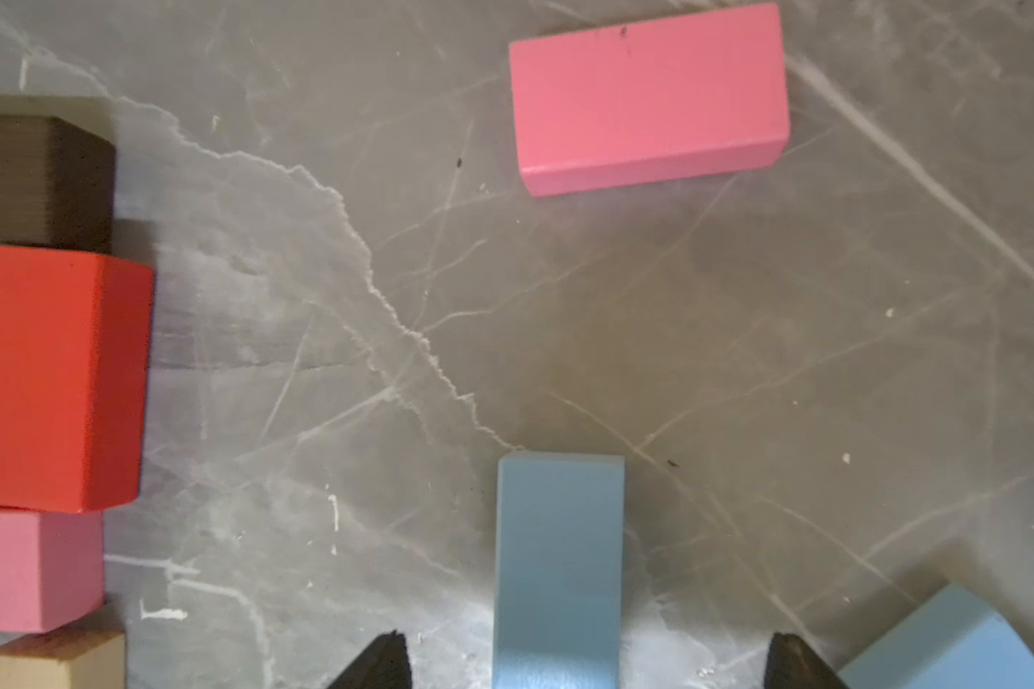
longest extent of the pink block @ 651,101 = 6.0 centimetres
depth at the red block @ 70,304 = 11.8 centimetres
